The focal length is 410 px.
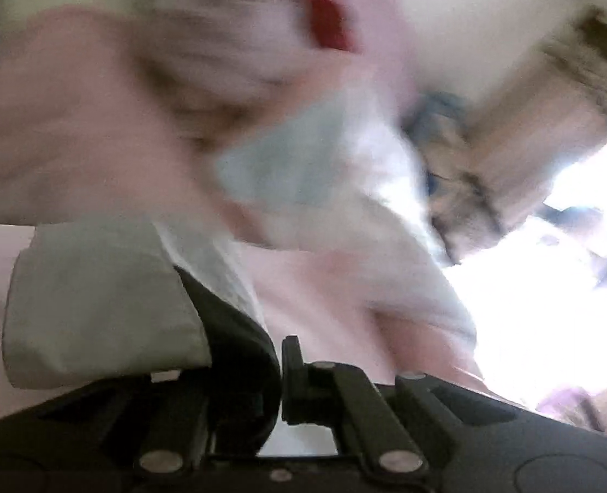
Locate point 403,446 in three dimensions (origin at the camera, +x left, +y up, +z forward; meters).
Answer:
(-0.018, -0.035, 0.064)

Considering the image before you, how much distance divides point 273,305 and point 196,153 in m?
0.193

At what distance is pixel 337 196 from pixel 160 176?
8.81 inches

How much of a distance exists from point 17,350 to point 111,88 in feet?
1.210

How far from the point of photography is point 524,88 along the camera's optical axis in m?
2.131

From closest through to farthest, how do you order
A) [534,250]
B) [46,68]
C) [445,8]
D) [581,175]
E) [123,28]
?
[46,68]
[123,28]
[445,8]
[581,175]
[534,250]

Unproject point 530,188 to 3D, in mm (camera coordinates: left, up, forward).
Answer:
(-1253, 312, 1968)

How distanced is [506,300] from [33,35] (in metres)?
3.248

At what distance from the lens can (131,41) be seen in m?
0.433

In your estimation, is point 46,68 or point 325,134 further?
point 325,134

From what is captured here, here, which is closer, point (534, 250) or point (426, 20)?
point (426, 20)

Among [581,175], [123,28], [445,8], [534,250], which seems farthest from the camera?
[534,250]

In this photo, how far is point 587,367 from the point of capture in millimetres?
2226

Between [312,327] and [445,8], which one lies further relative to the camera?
[445,8]

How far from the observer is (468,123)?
2.272 metres

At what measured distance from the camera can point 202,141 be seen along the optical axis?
44.1 centimetres

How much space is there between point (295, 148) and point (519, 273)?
117.79 inches

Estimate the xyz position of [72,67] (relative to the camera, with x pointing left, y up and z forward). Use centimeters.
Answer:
(23.5, 18.5, 33.9)

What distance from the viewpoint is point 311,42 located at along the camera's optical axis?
614mm

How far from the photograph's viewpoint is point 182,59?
396mm

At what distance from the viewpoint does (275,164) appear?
0.450 m

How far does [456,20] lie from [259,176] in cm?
176.6

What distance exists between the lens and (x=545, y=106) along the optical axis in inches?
78.66
